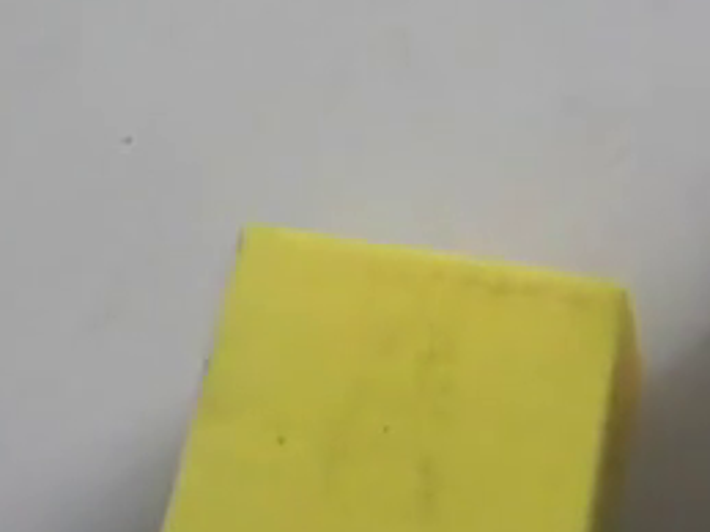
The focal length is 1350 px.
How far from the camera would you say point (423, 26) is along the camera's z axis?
27.6cm

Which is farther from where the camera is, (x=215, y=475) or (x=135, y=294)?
(x=135, y=294)

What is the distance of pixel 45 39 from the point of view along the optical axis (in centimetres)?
29.6

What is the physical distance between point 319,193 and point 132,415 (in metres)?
0.06

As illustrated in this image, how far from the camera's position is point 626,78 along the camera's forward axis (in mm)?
263

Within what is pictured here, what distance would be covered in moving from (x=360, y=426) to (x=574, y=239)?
8.0 centimetres

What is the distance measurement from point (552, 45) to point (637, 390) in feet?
0.24

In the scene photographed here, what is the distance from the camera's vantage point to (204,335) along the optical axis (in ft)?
0.88

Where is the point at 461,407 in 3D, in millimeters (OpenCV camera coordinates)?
(15, 20, 191)

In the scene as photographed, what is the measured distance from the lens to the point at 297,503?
0.631 ft

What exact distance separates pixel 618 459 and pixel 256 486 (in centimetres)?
6.3

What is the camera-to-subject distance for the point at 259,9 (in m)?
0.29

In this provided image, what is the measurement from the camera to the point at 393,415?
0.633ft

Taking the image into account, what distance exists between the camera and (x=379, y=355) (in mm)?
196

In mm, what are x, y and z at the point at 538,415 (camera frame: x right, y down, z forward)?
(25, 21, 188)

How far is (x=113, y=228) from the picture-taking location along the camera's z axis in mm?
280

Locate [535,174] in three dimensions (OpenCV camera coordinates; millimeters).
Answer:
(35, -18, 262)

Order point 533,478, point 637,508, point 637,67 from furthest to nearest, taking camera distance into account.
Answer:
point 637,67, point 637,508, point 533,478

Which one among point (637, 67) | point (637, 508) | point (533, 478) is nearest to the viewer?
point (533, 478)

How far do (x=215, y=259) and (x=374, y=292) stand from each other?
0.08 meters

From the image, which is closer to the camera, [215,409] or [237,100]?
[215,409]

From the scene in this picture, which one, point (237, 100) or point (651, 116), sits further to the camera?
point (237, 100)

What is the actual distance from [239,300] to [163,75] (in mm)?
98
